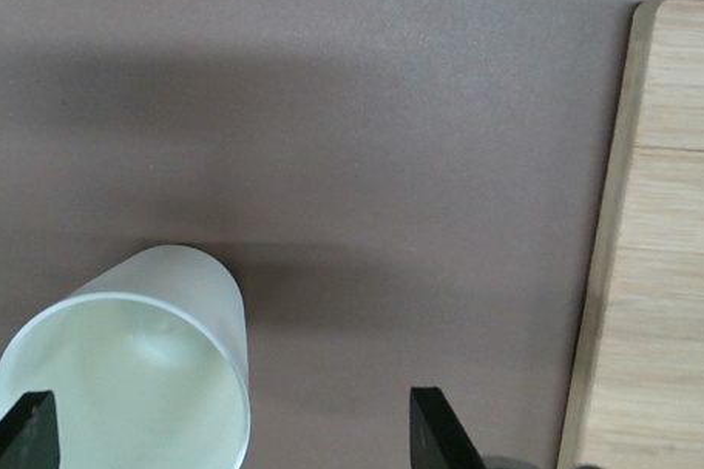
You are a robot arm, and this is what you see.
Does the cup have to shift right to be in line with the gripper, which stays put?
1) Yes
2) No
1
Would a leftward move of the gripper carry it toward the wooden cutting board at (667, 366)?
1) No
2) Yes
1
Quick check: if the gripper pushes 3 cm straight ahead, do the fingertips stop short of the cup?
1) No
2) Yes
2
